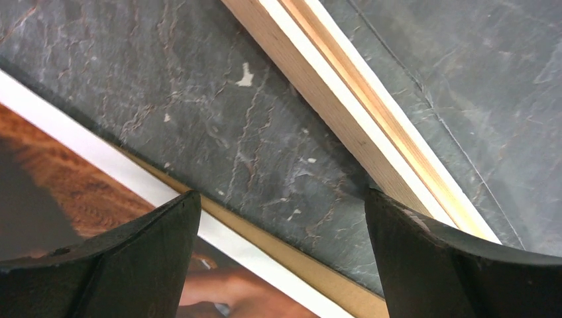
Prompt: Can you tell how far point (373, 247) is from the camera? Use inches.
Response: 5.3 inches.

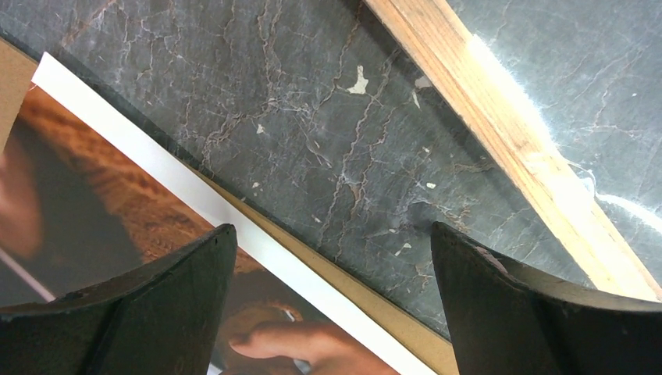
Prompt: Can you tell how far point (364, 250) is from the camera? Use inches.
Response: 6.3 inches.

